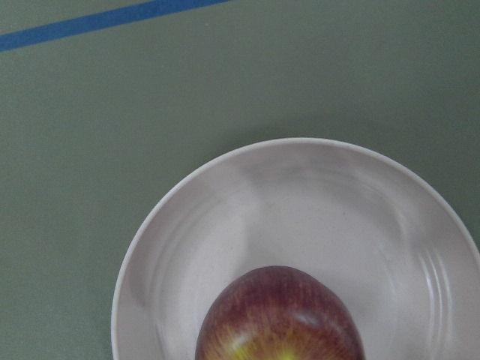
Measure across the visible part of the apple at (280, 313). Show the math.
Actual span ≈ 6.3 cm
Edge pixels: (208, 313), (348, 313)
Apparent span = 348 - 208 = 140 px
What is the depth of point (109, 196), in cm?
21.1
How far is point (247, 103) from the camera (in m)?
0.21
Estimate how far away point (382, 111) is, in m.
0.21
